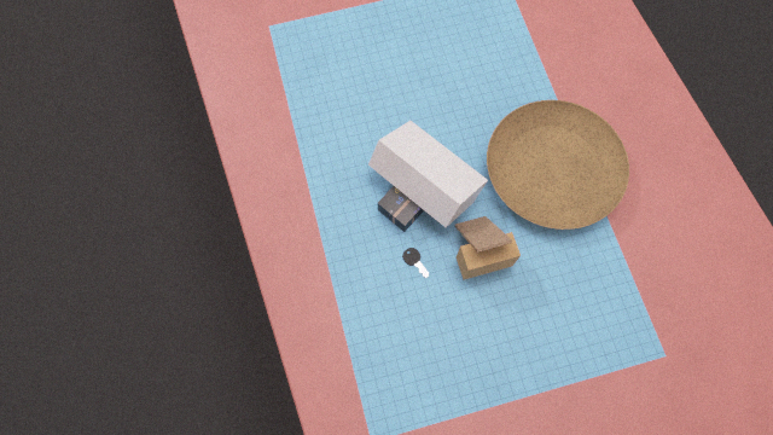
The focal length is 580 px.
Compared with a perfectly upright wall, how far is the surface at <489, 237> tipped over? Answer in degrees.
Approximately 38 degrees.
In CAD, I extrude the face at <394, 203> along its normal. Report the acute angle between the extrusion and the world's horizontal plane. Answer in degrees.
Approximately 90 degrees.
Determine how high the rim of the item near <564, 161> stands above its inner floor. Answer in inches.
Approximately 0.8 in.
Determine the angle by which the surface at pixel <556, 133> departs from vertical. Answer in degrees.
Approximately 89 degrees.
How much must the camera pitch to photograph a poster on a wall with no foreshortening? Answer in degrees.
Approximately 71 degrees.
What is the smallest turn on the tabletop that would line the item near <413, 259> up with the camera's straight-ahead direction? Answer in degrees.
Approximately 35 degrees.
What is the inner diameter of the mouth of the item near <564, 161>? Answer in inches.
Approximately 7.3 in.
